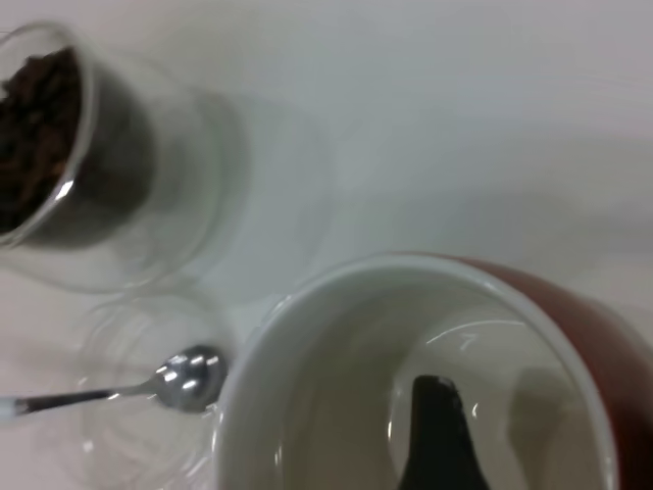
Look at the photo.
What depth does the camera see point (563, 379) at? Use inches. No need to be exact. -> 6 in
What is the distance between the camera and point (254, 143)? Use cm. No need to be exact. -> 24 cm
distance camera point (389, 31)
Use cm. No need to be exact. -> 21 cm
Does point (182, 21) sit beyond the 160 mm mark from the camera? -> yes
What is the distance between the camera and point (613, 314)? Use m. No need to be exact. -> 0.16 m
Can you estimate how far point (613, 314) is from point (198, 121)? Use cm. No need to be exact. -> 17 cm
